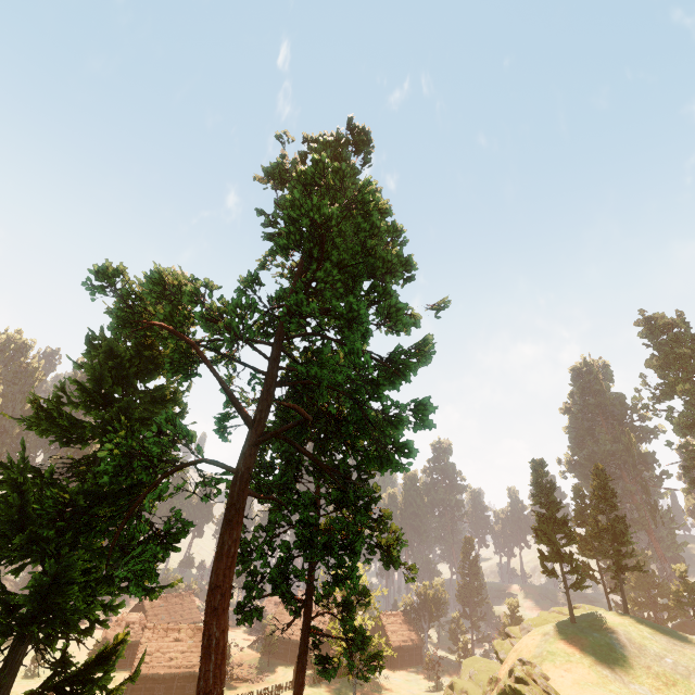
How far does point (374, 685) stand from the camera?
56.8m

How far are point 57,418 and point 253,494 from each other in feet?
37.3

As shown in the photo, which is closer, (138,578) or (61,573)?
(138,578)

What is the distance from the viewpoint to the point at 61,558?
41.5 feet

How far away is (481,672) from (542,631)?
16711 millimetres

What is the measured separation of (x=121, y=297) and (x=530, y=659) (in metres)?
44.2

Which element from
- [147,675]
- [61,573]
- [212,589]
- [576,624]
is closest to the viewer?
[212,589]

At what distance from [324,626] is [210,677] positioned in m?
70.2

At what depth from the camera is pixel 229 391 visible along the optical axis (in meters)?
13.8

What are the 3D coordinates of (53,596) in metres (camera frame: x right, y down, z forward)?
(-10.79, 9.16, 12.77)

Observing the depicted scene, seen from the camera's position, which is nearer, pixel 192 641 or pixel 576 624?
pixel 576 624

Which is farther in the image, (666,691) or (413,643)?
(413,643)

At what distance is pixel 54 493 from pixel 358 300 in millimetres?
15020

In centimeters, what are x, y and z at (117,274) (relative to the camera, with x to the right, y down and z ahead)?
(-964, -308, 1458)

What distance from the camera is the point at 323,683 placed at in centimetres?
5338

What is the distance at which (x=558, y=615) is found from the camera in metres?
41.5

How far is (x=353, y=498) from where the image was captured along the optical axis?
1970 cm

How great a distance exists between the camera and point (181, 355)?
16906 millimetres

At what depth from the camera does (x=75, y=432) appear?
17453 mm

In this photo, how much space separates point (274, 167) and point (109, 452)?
16.9 meters

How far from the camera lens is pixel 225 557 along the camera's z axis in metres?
11.9

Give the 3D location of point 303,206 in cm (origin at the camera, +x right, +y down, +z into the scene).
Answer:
(-178, -570, 1408)

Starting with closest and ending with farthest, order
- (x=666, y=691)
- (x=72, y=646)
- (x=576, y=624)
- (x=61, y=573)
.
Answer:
(x=61, y=573)
(x=666, y=691)
(x=576, y=624)
(x=72, y=646)
